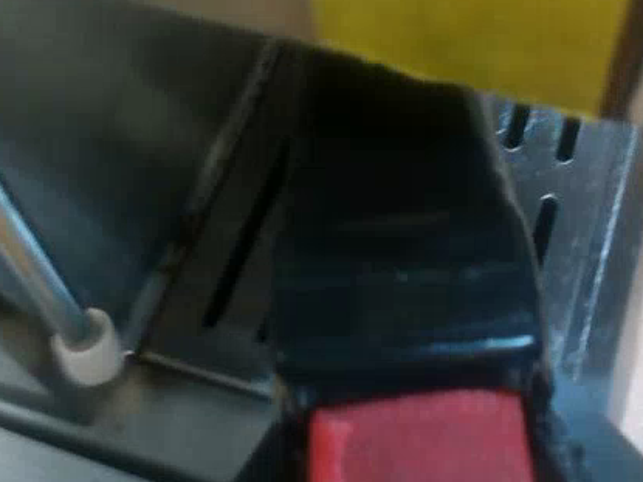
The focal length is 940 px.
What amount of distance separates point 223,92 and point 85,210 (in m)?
0.07

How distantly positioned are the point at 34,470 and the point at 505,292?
0.613 ft

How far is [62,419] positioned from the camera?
0.821 ft

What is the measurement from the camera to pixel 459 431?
0.09 m

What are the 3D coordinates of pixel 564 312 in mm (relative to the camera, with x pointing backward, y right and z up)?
(-252, 66, -19)

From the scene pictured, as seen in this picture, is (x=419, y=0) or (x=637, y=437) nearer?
(x=419, y=0)

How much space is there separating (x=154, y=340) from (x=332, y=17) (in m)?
0.19

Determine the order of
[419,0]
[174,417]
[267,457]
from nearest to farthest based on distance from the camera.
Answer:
[419,0], [267,457], [174,417]

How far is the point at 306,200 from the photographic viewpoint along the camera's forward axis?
99 millimetres

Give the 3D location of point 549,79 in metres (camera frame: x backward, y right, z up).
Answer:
(-0.076, 0.019, 0.013)

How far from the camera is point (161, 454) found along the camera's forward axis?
24.4 cm

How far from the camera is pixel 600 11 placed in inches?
2.73

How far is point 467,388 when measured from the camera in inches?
3.57

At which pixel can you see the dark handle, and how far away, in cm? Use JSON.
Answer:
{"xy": [398, 259], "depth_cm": 9.4}

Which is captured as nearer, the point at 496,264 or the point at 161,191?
the point at 496,264

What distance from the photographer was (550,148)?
27.7 cm

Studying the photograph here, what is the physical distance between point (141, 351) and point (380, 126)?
165mm

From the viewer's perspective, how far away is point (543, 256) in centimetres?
26.2
